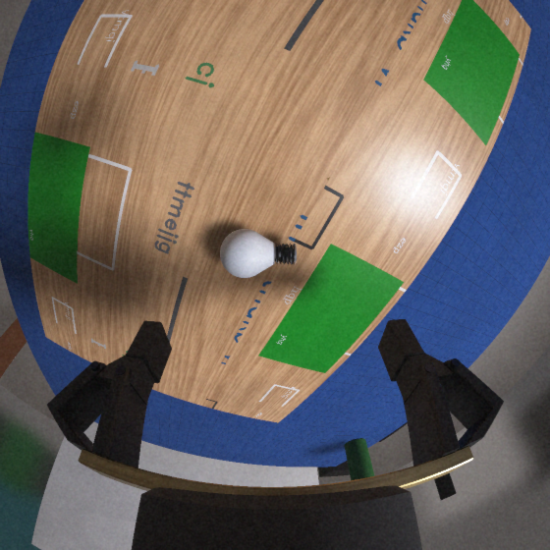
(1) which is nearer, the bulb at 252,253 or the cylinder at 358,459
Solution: The bulb.
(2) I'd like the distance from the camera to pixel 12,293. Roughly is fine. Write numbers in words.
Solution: One hundred fifty-four millimetres.
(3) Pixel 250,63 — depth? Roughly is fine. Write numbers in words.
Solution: Eighty-nine millimetres.
